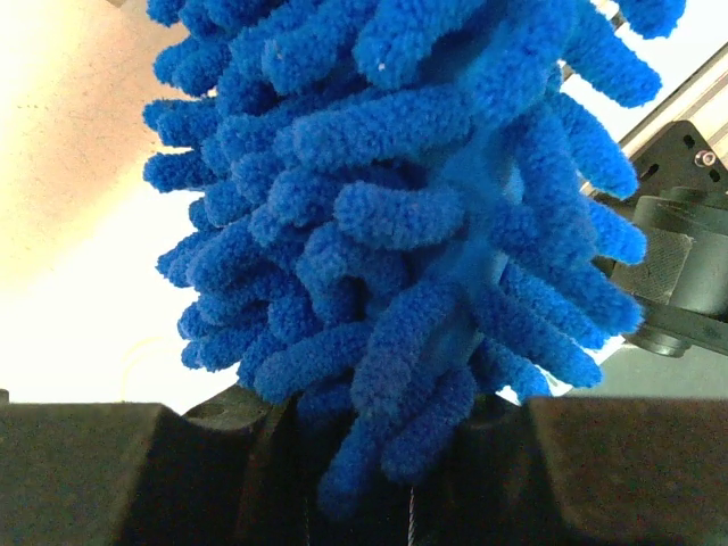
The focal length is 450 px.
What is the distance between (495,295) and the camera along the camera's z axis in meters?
0.079

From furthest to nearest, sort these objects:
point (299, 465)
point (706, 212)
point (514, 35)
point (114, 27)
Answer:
point (114, 27), point (706, 212), point (299, 465), point (514, 35)

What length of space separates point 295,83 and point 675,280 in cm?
23.1

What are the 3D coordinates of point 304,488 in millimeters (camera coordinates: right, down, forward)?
(-12, 44, 91)

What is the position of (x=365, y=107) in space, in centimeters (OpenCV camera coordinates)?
(0.0, -2.5, 6.7)

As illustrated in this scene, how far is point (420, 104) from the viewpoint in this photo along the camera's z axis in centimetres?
6.7

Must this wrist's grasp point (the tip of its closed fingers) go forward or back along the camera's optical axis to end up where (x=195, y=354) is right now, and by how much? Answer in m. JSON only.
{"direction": "back", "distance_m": 0.049}

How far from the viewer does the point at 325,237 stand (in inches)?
2.87

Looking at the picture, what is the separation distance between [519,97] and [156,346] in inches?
14.33

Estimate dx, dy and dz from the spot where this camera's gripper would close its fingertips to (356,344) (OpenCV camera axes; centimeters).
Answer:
(0.0, -0.5, -7.1)

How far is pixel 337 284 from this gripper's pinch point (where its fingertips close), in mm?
73

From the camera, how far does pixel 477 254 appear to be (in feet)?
0.250

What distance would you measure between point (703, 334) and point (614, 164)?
18.4 cm

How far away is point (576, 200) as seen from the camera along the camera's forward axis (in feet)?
0.221

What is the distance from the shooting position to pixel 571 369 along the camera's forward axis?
7.6cm

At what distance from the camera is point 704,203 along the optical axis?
0.220 meters

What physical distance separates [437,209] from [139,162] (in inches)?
12.61

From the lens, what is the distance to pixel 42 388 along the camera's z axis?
367 mm

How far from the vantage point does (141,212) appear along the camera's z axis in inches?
13.20

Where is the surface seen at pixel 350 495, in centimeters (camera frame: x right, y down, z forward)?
(-0.2, 3.7, 7.4)

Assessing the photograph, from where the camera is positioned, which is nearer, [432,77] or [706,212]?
[432,77]

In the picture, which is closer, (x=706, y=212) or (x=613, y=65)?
(x=613, y=65)

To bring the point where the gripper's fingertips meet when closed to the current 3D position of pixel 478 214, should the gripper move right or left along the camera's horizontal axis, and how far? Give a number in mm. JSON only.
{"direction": "right", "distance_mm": 21}

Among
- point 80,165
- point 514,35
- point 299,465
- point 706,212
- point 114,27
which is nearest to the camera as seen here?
point 514,35

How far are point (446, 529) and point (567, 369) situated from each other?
0.033 m

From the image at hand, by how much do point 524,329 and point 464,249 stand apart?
0.058ft
